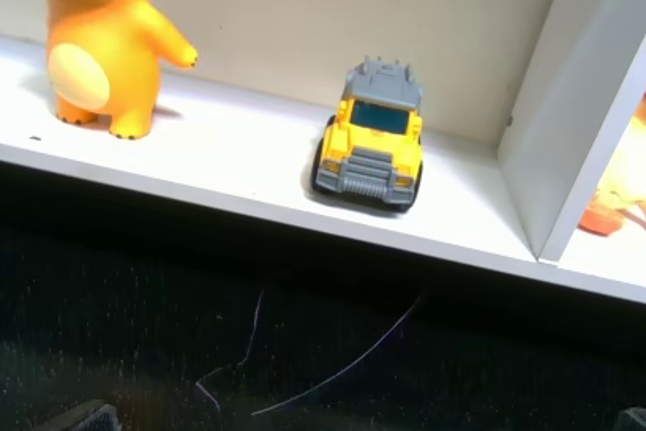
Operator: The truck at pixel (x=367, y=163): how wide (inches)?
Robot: 2.1 inches
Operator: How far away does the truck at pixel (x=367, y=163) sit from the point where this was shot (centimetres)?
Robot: 26.9 centimetres
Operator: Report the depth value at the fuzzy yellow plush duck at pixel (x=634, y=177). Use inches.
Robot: 13.2 inches
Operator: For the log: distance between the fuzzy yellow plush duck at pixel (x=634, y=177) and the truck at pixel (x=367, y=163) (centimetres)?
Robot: 19.3 centimetres
